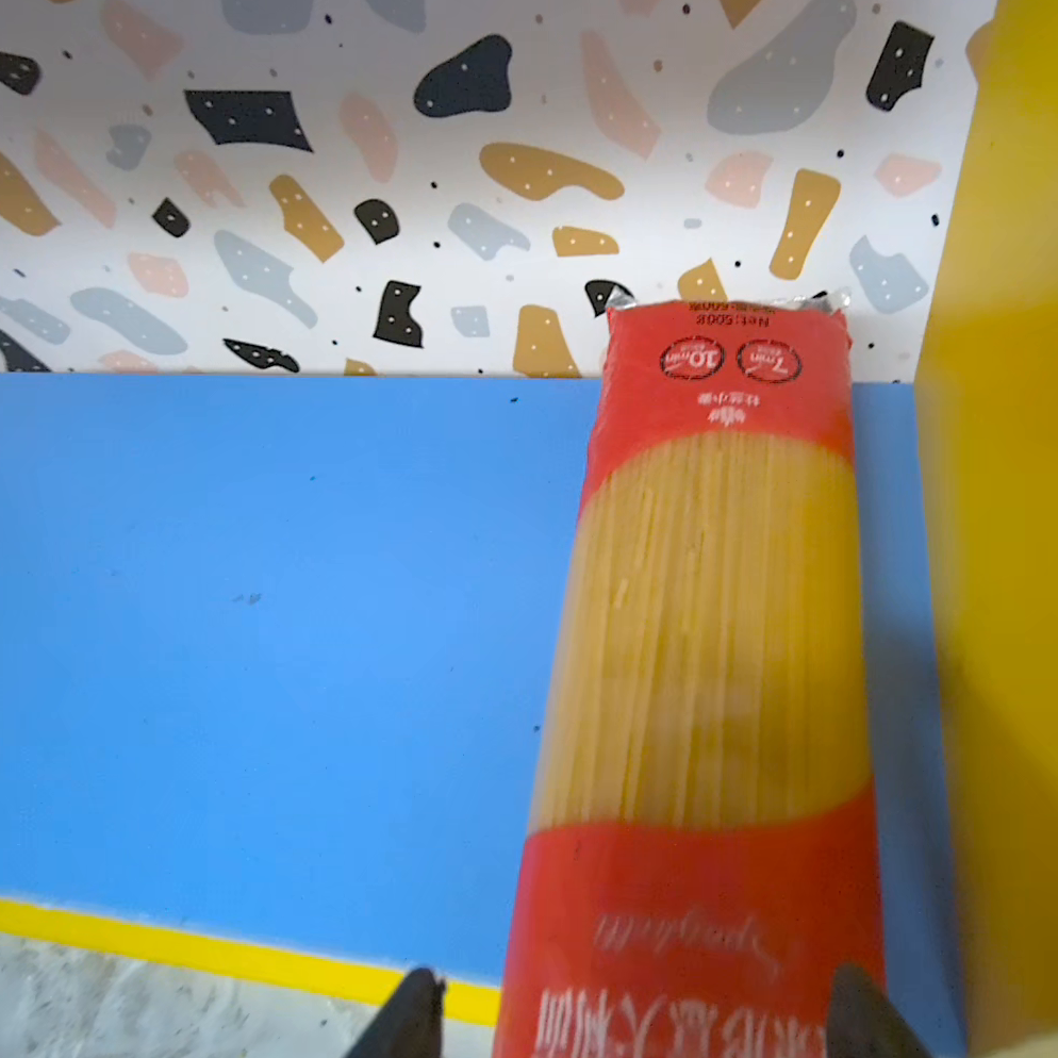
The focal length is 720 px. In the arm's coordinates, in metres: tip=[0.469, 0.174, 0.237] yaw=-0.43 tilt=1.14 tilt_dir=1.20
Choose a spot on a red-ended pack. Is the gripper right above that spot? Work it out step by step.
Red-ended pack: pixel (707, 628)
Spot straight below the gripper: (660, 1055)
Offset right in the picture: about 0.015 m
Offset up in the picture: about 0.086 m
Picture right, in the arm's axes = (cos(yaw), sin(yaw)) = (cos(-0.43), sin(-0.43)) = (0.909, -0.417)
Picture up, in the arm's axes = (-sin(yaw), cos(yaw)) = (0.417, 0.909)
Move = offset right * picture right + offset up * picture up = 0.015 * (0.909, -0.417) + 0.086 * (0.417, 0.909) = (0.049, 0.072) m
Goal = tip + move = (0.469, 0.174) + (0.049, 0.072) = (0.518, 0.246) m
Distance to move = sqrt(0.049^2 + 0.072^2) = 0.087 m
Lined up (within 0.02 m)? 0.087 >= 0.02, so no
